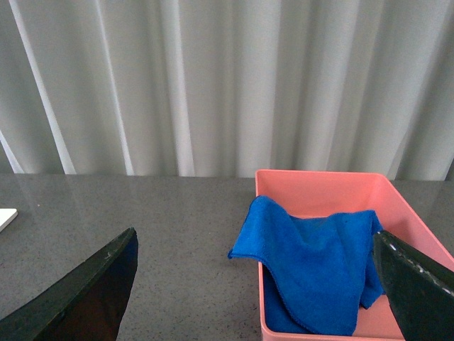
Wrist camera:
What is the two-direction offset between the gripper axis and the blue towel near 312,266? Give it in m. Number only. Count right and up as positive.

[+0.109, -0.236]

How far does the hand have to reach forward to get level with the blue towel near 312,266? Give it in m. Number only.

0.197

